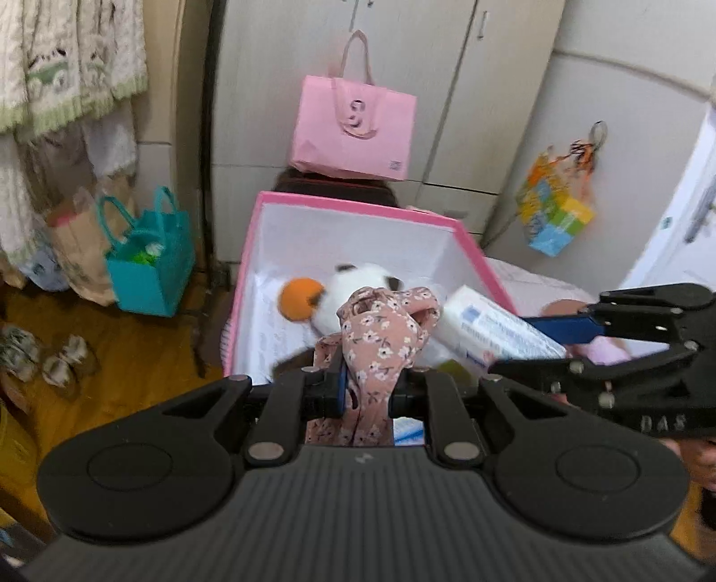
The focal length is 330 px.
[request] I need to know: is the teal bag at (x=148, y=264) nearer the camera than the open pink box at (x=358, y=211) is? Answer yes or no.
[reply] No.
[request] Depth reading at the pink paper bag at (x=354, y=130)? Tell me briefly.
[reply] The depth is 0.824 meters.
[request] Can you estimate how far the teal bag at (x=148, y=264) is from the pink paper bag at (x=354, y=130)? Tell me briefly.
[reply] Straight line: 0.636 meters.
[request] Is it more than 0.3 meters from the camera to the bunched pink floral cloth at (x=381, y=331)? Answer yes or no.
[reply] No.
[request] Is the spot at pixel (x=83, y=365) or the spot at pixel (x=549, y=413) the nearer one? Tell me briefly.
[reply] That would be the spot at pixel (x=549, y=413).
